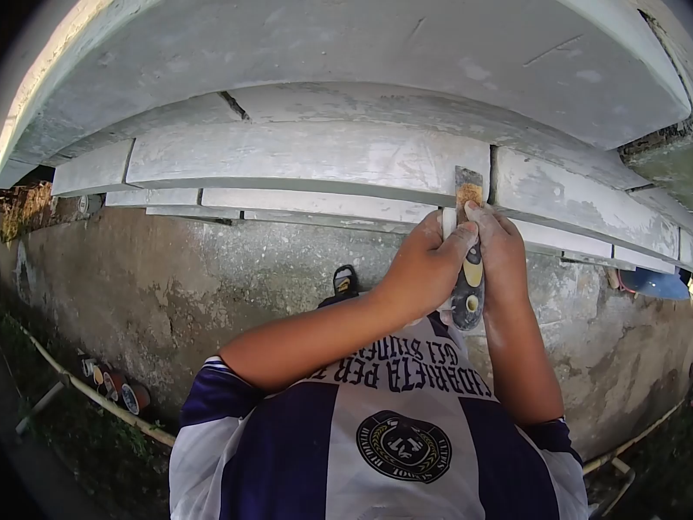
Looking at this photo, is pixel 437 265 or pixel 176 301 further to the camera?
pixel 176 301

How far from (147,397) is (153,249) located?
4.060ft

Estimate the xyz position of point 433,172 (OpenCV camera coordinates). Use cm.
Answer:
(10.4, -10.7, 29.8)

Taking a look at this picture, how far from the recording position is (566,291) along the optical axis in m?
1.272

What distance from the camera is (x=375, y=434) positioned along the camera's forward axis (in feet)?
0.581

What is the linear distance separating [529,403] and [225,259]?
1.578m

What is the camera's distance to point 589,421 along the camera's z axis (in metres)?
1.331

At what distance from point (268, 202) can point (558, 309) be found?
5.691 feet

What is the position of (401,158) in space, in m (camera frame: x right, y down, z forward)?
(0.065, -0.124, 0.302)

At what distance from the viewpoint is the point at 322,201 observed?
1.940 feet

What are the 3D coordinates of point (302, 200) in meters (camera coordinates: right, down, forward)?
(-0.101, -0.136, 0.595)

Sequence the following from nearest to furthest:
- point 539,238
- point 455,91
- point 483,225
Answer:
1. point 455,91
2. point 483,225
3. point 539,238

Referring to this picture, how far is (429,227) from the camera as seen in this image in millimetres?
246

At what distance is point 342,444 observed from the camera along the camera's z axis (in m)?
0.166

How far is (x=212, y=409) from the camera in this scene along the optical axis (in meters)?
0.219

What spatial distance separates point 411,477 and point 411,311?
0.140 meters

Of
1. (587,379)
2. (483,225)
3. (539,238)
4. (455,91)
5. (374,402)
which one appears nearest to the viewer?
(455,91)

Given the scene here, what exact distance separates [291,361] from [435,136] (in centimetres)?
30.9

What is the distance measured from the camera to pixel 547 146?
238 mm

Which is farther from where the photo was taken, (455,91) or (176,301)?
(176,301)

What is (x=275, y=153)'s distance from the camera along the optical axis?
31.9cm

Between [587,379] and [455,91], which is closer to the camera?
[455,91]

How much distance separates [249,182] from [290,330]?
24.1 centimetres
